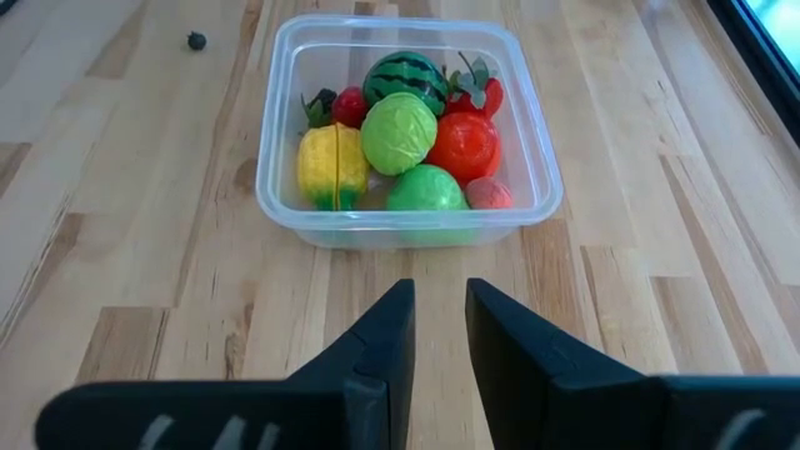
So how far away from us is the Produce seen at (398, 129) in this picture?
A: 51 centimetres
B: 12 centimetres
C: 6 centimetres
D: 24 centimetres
D

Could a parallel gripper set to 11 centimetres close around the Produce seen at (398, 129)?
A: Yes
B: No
A

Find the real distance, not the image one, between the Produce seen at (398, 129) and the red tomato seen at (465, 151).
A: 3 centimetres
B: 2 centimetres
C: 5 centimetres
C

